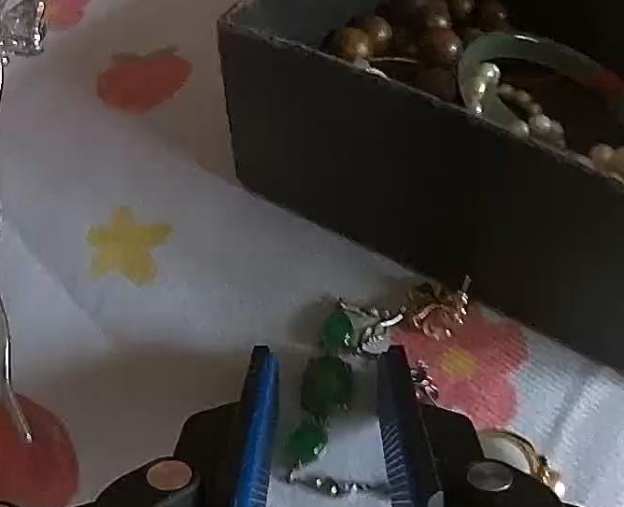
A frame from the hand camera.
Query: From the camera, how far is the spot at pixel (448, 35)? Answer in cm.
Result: around 16.2 cm
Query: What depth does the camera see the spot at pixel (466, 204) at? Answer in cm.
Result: around 11.6 cm
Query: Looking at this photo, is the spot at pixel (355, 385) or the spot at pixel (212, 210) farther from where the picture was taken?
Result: the spot at pixel (212, 210)
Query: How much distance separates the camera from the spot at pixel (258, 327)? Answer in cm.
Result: around 13.8 cm
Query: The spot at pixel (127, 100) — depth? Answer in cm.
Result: around 18.4 cm
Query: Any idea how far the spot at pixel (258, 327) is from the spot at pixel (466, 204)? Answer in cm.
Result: around 5.7 cm
